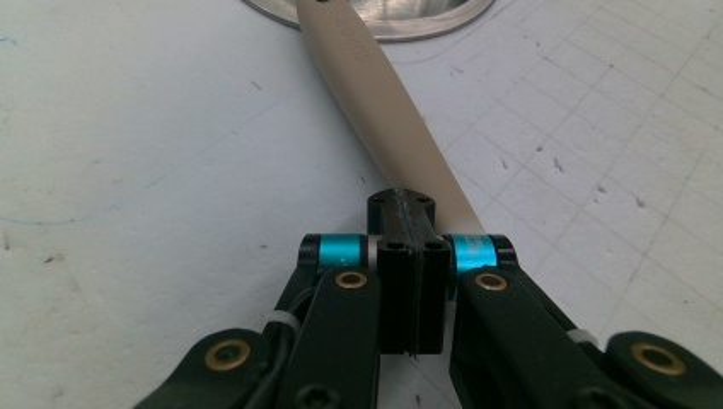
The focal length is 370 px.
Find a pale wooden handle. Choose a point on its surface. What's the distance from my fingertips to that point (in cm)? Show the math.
Where the fingertips would meet: at (393, 229), depth ≈ 11.4 cm
Pale wooden handle: at (365, 86), depth ≈ 10.8 cm
Forward = object depth − fingertip depth = 10.8 − 11.4 = -0.6 cm
Right of the fingertips ≈ -0.8 cm
Down from the fingertips ≈ -4.2 cm
Total distance = √(forward² + right² + down²) = √((-0.6)² + (-0.8)² + (-4.2)²) = 4.3 cm
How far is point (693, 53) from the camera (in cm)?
17.6
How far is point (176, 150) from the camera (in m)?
0.124
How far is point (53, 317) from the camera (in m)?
0.096
